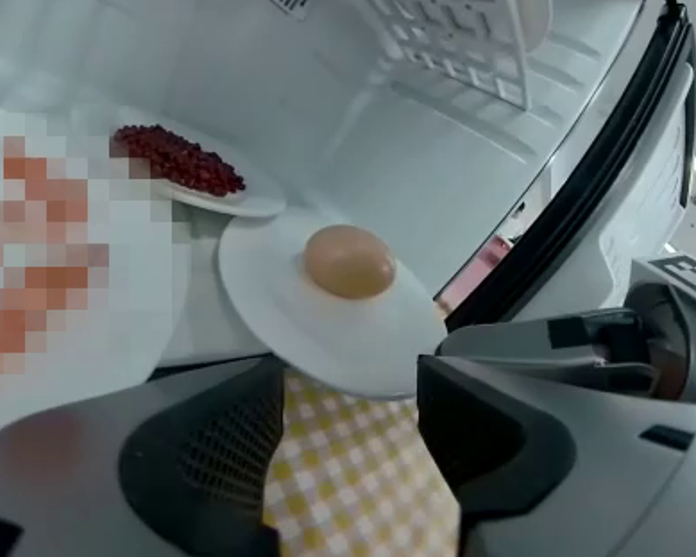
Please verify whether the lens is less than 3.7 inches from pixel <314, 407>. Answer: No
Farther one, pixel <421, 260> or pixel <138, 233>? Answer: pixel <421, 260>
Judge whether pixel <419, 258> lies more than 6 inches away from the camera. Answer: Yes
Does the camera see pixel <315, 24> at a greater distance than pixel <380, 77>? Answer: No
